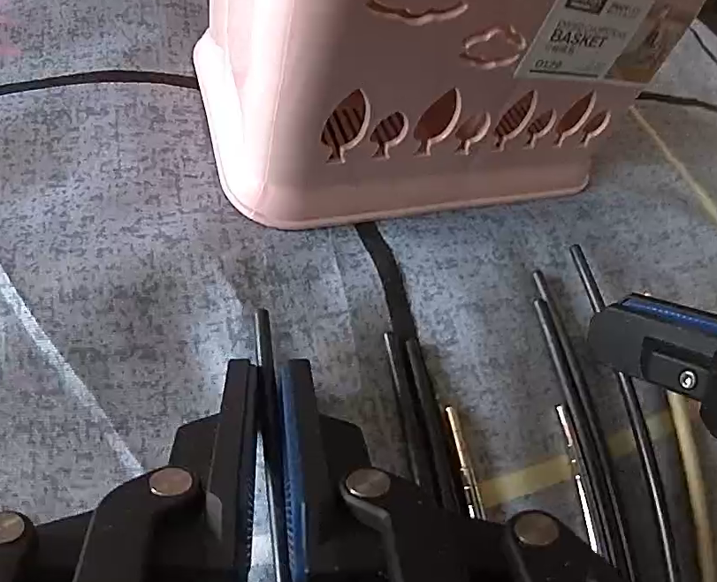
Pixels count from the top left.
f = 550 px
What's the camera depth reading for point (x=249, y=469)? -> 3.4 in
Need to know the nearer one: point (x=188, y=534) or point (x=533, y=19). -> point (x=188, y=534)
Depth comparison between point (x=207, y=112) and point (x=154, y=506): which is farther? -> point (x=207, y=112)
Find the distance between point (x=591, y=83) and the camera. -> 6.0 in
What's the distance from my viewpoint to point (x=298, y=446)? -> 3.6 in
